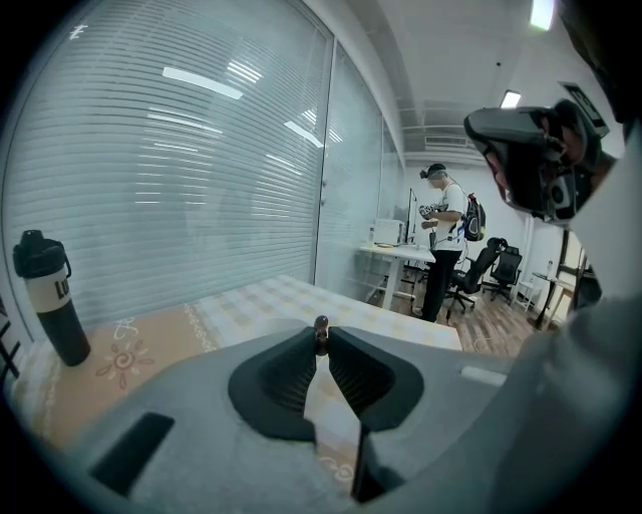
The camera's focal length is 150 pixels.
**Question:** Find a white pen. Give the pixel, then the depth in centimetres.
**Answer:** The camera can't see the white pen from here.

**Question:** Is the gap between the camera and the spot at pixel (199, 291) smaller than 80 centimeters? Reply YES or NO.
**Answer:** YES

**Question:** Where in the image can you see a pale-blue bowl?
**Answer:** I don't see any pale-blue bowl in this image.

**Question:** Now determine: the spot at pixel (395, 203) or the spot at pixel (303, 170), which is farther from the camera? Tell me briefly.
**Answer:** The spot at pixel (395, 203) is the farther one.

